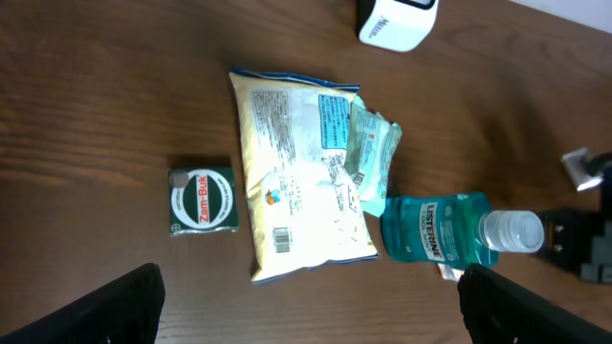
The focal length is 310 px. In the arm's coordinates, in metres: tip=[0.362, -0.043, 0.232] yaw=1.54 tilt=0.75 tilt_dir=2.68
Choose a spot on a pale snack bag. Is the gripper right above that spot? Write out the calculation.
Pale snack bag: pixel (296, 182)
Where the gripper would land: (221, 250)
Error right in the picture ≈ 0.062 m
Error up in the picture ≈ 0.067 m
Picture right, in the arm's axes = (cos(yaw), sin(yaw)) = (cos(1.54), sin(1.54)) = (0.031, 1.000)
Picture up, in the arm's axes = (-sin(yaw), cos(yaw)) = (-1.000, 0.031)
Move = error right · picture right + error up · picture up = 0.062 · (0.031, 1.000) + 0.067 · (-1.000, 0.031) = (-0.065, 0.064) m
Goal = tip + move = (0.362, -0.043) + (-0.065, 0.064) = (0.297, 0.021) m
Distance to move = √((-0.065)² + 0.064²) = 0.091 m
Lined up (within 0.02 m)? 0.091 ≥ 0.02, so no
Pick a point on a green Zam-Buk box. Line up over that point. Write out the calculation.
Green Zam-Buk box: pixel (201, 199)
Where the gripper would land: (221, 250)
Error right in the picture ≈ -0.024 m
Error up in the picture ≈ 0.047 m
Picture right, in the arm's axes = (cos(yaw), sin(yaw)) = (cos(1.54), sin(1.54)) = (0.031, 1.000)
Picture up, in the arm's axes = (-sin(yaw), cos(yaw)) = (-1.000, 0.031)
Move = error right · picture right + error up · picture up = -0.024 · (0.031, 1.000) + 0.047 · (-1.000, 0.031) = (-0.048, -0.023) m
Goal = tip + move = (0.362, -0.043) + (-0.048, -0.023) = (0.314, -0.066) m
Distance to move = √((-0.048)² + (-0.023)²) = 0.053 m
Lined up before moving (within 0.02 m)? 0.053 ≥ 0.02, so no
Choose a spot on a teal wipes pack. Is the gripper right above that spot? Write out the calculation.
Teal wipes pack: pixel (373, 153)
Where the gripper would land: (221, 250)
Error right in the picture ≈ 0.157 m
Error up in the picture ≈ 0.109 m
Picture right, in the arm's axes = (cos(yaw), sin(yaw)) = (cos(1.54), sin(1.54)) = (0.031, 1.000)
Picture up, in the arm's axes = (-sin(yaw), cos(yaw)) = (-1.000, 0.031)
Move = error right · picture right + error up · picture up = 0.157 · (0.031, 1.000) + 0.109 · (-1.000, 0.031) = (-0.104, 0.160) m
Goal = tip + move = (0.362, -0.043) + (-0.104, 0.160) = (0.258, 0.117) m
Distance to move = √((-0.104)² + 0.160²) = 0.191 m
Lined up (within 0.02 m)? 0.191 ≥ 0.02, so no
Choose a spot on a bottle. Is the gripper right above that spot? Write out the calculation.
Bottle: pixel (445, 229)
Where the gripper would land: (221, 250)
Error right in the picture ≈ 0.188 m
Error up in the picture ≈ 0.022 m
Picture right, in the arm's axes = (cos(yaw), sin(yaw)) = (cos(1.54), sin(1.54)) = (0.031, 1.000)
Picture up, in the arm's axes = (-sin(yaw), cos(yaw)) = (-1.000, 0.031)
Move = error right · picture right + error up · picture up = 0.188 · (0.031, 1.000) + 0.022 · (-1.000, 0.031) = (-0.016, 0.189) m
Goal = tip + move = (0.362, -0.043) + (-0.016, 0.189) = (0.346, 0.146) m
Distance to move = √((-0.016)² + 0.189²) = 0.190 m
Lined up (within 0.02 m)? 0.190 ≥ 0.02, so no
